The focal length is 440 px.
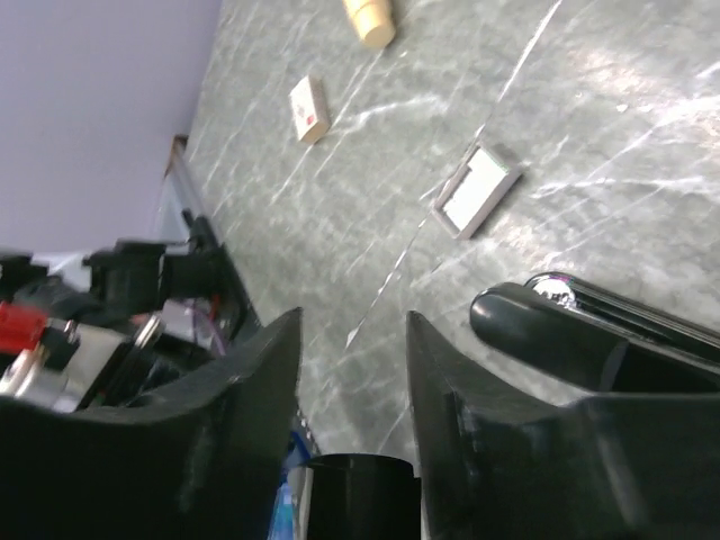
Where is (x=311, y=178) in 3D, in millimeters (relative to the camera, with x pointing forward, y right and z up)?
(430, -55, 87)

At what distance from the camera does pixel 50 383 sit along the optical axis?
0.196 meters

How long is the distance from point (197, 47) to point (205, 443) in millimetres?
740

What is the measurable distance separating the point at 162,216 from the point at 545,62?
740 mm

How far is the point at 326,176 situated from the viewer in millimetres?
410

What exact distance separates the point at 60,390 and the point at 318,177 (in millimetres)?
278

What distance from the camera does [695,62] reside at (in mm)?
193

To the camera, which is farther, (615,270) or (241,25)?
(241,25)

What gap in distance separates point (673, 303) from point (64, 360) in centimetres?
28.0

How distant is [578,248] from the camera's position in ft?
0.759

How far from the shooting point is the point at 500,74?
0.269 metres

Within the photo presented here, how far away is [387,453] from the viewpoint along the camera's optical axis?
34.3 centimetres

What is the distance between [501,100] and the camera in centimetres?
26.8

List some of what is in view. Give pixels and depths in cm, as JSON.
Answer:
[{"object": "beige card", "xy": [307, 109], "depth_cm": 40.5}]

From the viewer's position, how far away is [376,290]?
35.4cm

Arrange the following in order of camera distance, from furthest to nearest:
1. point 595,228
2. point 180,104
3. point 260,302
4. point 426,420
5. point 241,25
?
point 180,104
point 241,25
point 260,302
point 595,228
point 426,420

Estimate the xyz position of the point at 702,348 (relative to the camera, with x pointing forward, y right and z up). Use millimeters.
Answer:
(187, 143, -34)

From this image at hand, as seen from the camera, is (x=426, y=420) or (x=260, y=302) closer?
(x=426, y=420)
